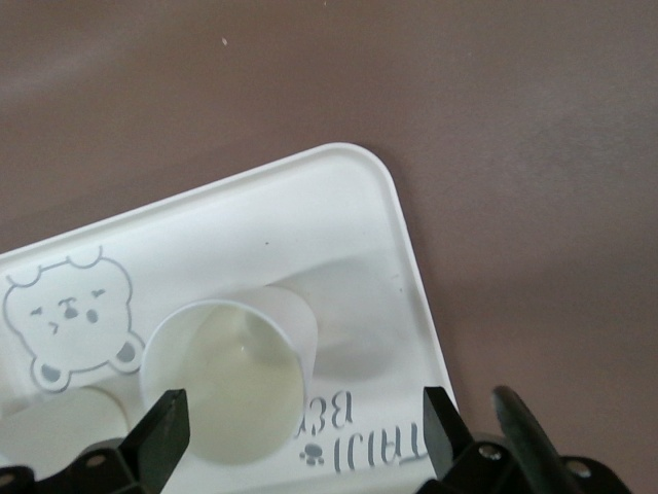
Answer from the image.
> Say whether the cup at (241, 350) is left of the gripper.
yes
> Along the approach direction, how far must the gripper still advance to reach the cup at (241, 350)? Answer in cm. Leave out the unit.
8.8
